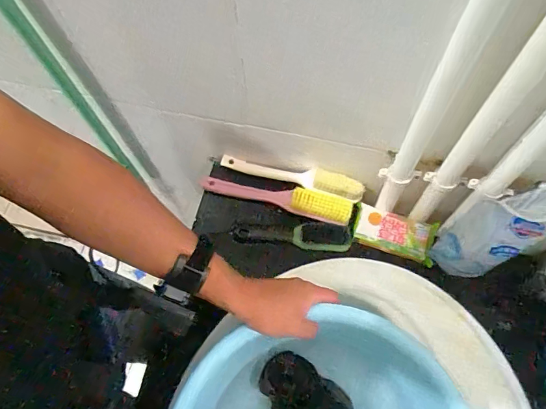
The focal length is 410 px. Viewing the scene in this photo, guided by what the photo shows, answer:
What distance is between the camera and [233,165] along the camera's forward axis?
639 millimetres

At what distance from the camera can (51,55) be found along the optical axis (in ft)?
1.606

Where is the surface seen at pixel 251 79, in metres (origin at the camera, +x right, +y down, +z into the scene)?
(-0.025, -0.150, 0.487)

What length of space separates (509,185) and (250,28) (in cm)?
35.6

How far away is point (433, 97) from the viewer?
450 millimetres

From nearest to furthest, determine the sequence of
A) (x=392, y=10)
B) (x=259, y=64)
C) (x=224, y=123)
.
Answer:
1. (x=392, y=10)
2. (x=259, y=64)
3. (x=224, y=123)

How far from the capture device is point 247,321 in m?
0.454

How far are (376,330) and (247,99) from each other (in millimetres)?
319

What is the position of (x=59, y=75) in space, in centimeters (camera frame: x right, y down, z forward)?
(-26.5, -16.0, 50.5)

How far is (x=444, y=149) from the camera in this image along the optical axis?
1.641 ft

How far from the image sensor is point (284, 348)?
539 mm

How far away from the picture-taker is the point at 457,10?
1.149 ft

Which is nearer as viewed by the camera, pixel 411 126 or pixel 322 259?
pixel 411 126

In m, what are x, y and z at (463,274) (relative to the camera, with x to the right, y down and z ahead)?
(0.258, 0.095, 0.553)

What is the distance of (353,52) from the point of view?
43.8 centimetres

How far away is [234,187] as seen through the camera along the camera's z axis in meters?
0.632

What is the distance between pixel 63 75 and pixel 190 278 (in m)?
0.307

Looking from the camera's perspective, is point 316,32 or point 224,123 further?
point 224,123

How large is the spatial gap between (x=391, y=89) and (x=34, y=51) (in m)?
0.415

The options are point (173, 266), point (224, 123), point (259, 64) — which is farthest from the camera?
point (224, 123)

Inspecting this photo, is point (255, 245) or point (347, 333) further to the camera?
point (255, 245)

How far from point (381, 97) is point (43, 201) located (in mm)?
372

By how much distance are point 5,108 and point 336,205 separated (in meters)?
0.408
